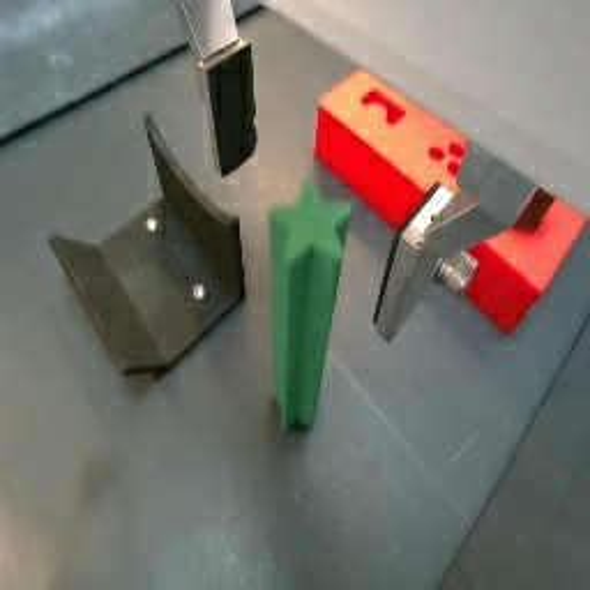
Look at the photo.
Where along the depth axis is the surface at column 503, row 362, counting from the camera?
It's 290 mm away.
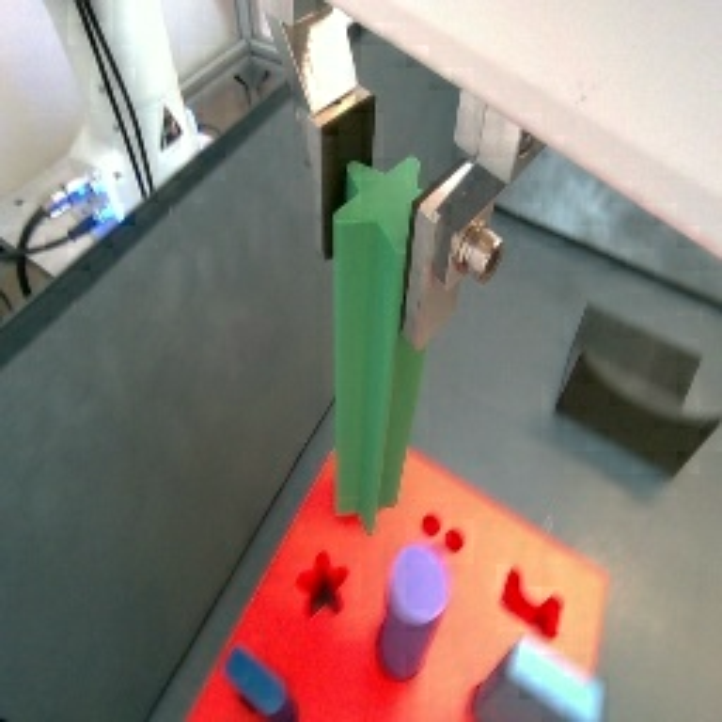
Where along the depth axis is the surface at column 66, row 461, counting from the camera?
It's 313 mm away.
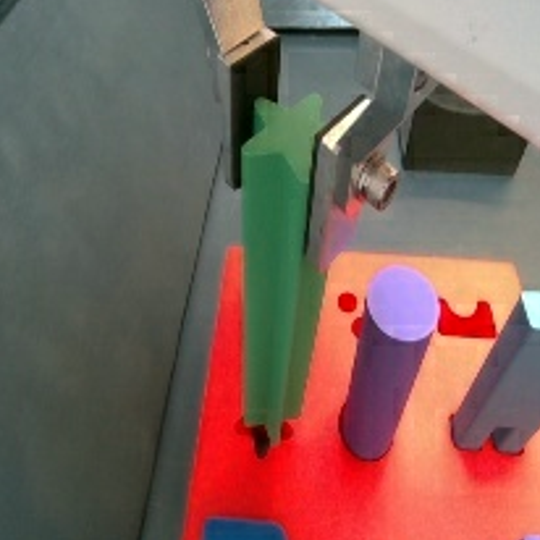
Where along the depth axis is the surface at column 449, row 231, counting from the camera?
It's 415 mm away.
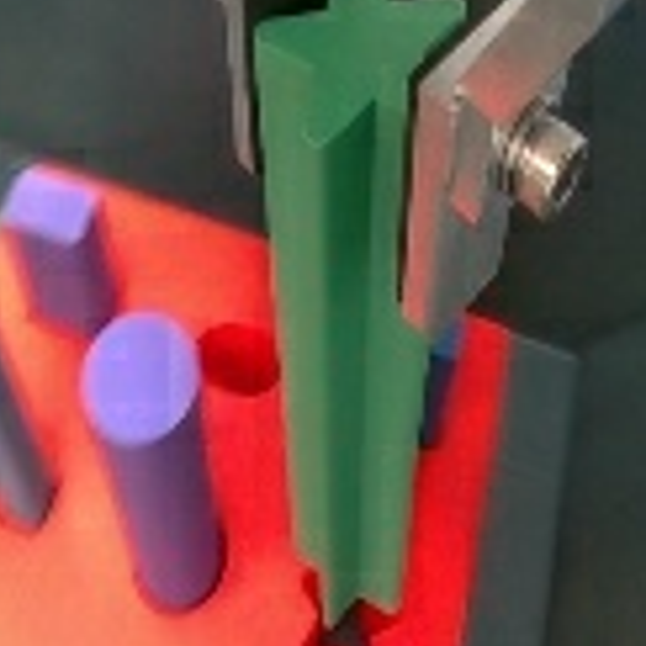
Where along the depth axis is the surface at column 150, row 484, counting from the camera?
It's 238 mm away.
